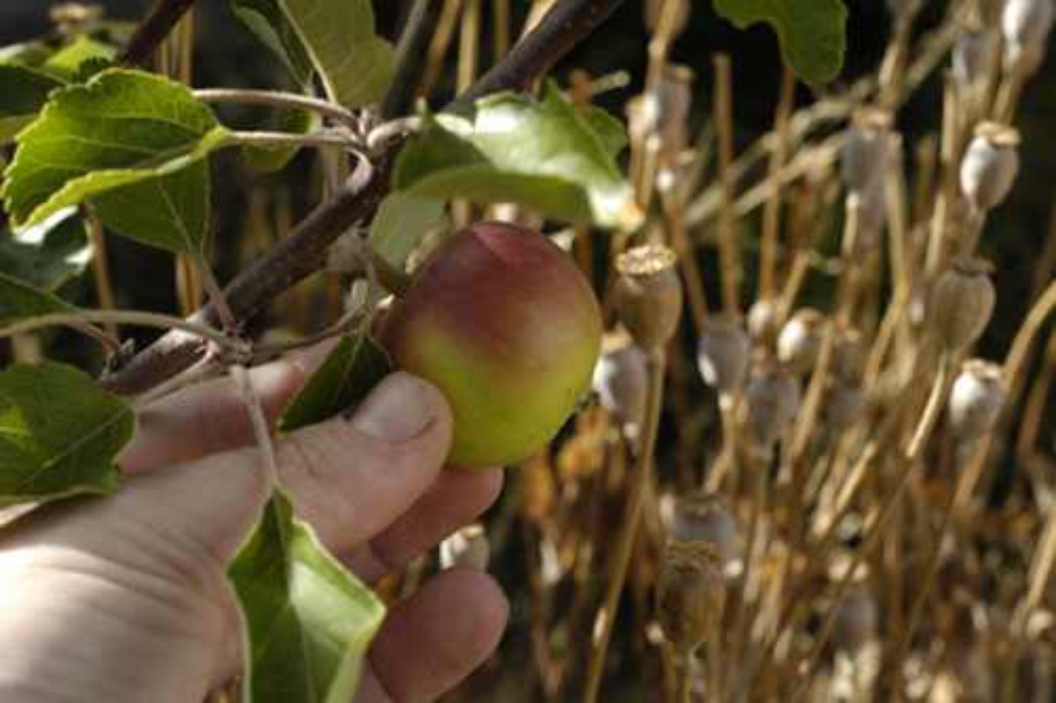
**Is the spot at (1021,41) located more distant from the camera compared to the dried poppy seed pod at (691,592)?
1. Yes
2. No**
1.

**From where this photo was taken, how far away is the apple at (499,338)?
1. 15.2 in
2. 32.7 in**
1.

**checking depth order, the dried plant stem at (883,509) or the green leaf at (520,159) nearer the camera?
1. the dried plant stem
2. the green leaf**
2.

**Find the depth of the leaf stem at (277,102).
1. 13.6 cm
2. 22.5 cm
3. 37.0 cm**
3.

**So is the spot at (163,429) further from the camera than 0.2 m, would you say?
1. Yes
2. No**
1.

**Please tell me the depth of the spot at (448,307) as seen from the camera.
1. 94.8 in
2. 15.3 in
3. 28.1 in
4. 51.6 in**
2.

